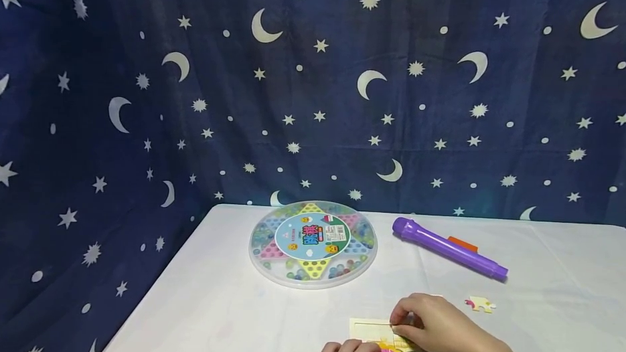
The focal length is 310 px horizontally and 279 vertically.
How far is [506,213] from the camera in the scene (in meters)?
0.771

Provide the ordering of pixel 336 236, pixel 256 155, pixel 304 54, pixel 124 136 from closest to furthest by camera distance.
pixel 124 136
pixel 304 54
pixel 336 236
pixel 256 155

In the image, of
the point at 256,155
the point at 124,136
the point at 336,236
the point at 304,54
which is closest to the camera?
the point at 124,136

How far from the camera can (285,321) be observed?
0.542 meters

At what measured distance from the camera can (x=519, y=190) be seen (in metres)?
0.741

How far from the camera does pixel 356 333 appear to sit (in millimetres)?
517

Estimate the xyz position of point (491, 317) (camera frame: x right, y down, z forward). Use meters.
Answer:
(0.304, 0.267, 0.539)

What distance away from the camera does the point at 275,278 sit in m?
0.617

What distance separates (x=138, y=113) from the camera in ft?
1.839

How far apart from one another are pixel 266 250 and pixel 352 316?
0.766ft

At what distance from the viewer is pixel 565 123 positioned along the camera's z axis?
0.657m

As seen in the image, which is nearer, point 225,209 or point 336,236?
point 336,236

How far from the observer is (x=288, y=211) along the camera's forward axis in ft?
2.653

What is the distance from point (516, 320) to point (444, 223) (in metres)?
0.259

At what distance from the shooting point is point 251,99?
2.313 feet

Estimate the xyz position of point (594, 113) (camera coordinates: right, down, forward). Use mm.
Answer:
(588, -145, 643)

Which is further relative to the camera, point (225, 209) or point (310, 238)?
point (225, 209)

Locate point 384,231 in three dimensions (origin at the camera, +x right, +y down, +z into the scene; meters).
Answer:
(0.166, 0.142, 0.729)

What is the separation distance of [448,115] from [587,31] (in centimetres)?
29.1

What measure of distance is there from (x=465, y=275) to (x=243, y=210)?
544 mm

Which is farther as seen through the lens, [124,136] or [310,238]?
[310,238]

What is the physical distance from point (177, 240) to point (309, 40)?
573 mm

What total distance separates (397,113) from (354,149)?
0.433 feet
